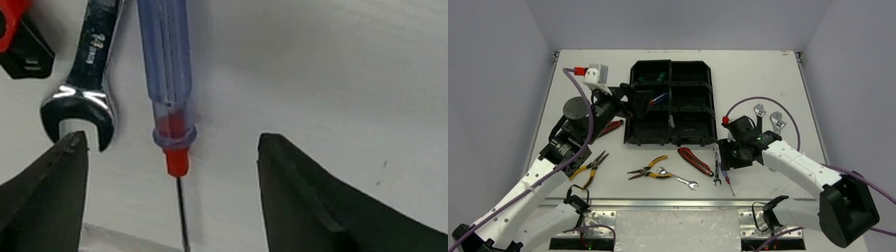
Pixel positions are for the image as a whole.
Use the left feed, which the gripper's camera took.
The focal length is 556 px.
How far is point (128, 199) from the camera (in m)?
0.225
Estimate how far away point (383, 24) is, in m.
0.174
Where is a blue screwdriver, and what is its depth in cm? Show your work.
Position in the image: (164, 37)
Endpoints: (152, 104), (191, 101)
Size in pixels = sqrt((191 - 152)**2 + (104 - 101)**2) = 39 px
True size ~ 1.3 cm
Depth = focal length * true size / size in pixels = 556 * 1.3 / 39 = 18.5 cm
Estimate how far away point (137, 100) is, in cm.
20.1
